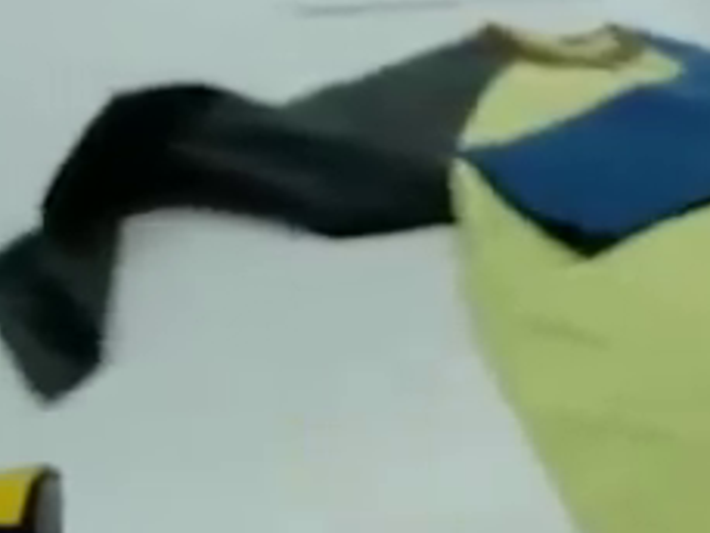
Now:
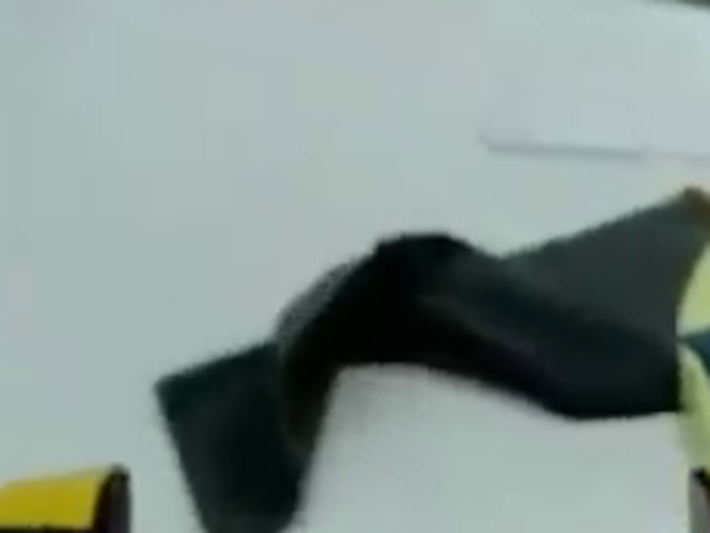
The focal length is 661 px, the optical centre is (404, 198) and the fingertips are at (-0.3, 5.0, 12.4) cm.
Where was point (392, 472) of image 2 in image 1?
[175, 307]
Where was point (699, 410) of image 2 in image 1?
[475, 220]
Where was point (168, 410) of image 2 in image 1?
out of view
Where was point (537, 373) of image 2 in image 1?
[302, 200]
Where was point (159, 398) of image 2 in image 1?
out of view
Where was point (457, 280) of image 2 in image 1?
[215, 126]
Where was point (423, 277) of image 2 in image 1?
[177, 126]
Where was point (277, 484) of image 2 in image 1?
[74, 335]
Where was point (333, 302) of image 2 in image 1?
[74, 157]
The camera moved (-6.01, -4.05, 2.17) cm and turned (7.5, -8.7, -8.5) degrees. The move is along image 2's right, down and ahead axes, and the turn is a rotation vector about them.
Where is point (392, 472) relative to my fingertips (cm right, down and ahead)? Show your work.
Match in image 1: (175, 307)
Lens distortion: too large to triangulate
Depth: about 24.1 cm
Right of the camera: about -0.5 cm
Down from the camera: about 10.6 cm
From the fingertips = (right, down, depth) - fingertips = (-0.5, 10.6, 24.1) - (-0.3, 5.0, 12.4) = (-0.2, 5.6, 11.7) cm
Between the fingers? no
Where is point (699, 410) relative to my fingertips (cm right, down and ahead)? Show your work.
Match in image 1: (475, 220)
Lens distortion: too large to triangulate
Depth: about 26.8 cm
Right of the camera: about 13.4 cm
Down from the camera: about 9.6 cm
From the fingertips = (right, down, depth) - fingertips = (13.4, 9.6, 26.8) - (-0.3, 5.0, 12.4) = (13.7, 4.6, 14.4) cm
Between the fingers? no
